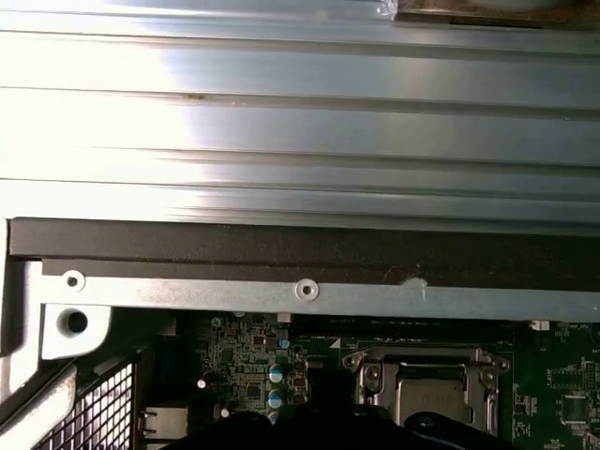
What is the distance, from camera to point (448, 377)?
220 mm

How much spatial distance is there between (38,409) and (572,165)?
32.7 centimetres

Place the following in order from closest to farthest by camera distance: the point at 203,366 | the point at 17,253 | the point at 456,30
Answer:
the point at 17,253 < the point at 203,366 < the point at 456,30

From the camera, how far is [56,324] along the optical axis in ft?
0.264

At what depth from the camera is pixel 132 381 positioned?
0.188 meters

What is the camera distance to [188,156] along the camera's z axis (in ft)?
0.867

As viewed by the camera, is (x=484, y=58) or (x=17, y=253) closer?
(x=17, y=253)

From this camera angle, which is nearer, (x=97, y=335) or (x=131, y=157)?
(x=97, y=335)

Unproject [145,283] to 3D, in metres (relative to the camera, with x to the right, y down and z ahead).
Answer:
(-0.033, 0.011, 0.079)

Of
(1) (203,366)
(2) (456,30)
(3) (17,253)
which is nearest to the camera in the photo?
(3) (17,253)

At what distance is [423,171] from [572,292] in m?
0.199

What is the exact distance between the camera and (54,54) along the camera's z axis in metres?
0.253

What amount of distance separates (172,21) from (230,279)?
0.805 feet

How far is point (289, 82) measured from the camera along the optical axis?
10.14 inches

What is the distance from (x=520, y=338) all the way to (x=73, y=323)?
24.0 cm

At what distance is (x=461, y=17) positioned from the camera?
10.00 inches

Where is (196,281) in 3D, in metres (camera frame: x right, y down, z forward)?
(-0.022, 0.011, 0.079)

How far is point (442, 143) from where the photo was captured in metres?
0.264

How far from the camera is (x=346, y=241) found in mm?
78

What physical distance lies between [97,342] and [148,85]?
0.225 meters

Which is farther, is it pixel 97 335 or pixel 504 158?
pixel 504 158

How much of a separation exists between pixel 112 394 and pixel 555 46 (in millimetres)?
346

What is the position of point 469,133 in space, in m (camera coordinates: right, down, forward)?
(0.121, -0.069, 0.263)
